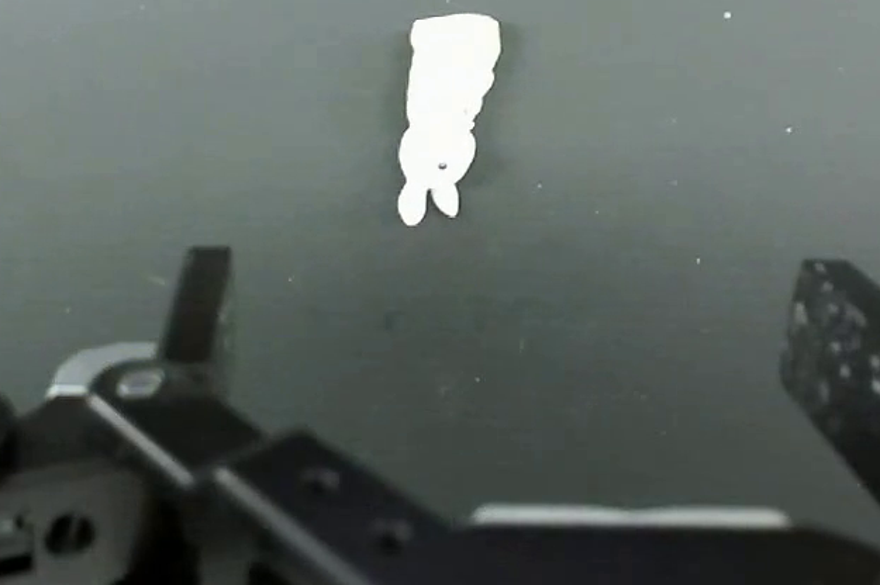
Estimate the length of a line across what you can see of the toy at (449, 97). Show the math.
Physical span ~ 9.4 cm
Edges: (439, 210), (458, 14)
Span in pixels = sqrt((458 - 439)**2 + (210 - 14)**2) = 197 px
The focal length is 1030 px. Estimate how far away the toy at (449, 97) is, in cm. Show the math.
Distance from the camera = focal length * physical span / span in pixels = 1030 * 9.4 / 197 = 49.1 cm
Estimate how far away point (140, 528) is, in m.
0.12
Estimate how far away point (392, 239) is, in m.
0.51
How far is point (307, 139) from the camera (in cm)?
49.7
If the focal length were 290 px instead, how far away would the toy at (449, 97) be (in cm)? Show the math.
Distance from the camera = focal length * physical span / span in pixels = 290 * 9.4 / 197 = 13.8 cm
